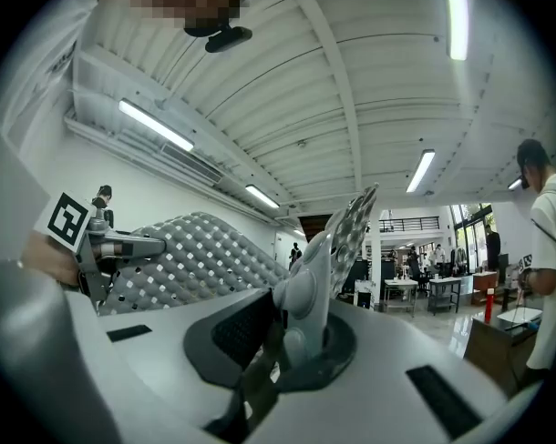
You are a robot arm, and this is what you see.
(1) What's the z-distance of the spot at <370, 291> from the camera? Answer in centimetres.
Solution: ~236.4 centimetres.
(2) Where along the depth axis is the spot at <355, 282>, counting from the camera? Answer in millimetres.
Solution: ~2571 millimetres.
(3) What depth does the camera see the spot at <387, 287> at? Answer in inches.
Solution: ~98.4 inches.
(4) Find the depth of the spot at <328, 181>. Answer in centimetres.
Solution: ~271.6 centimetres.
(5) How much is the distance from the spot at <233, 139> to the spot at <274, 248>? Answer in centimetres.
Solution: ~417.7 centimetres.
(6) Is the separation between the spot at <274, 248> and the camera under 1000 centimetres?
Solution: Yes.
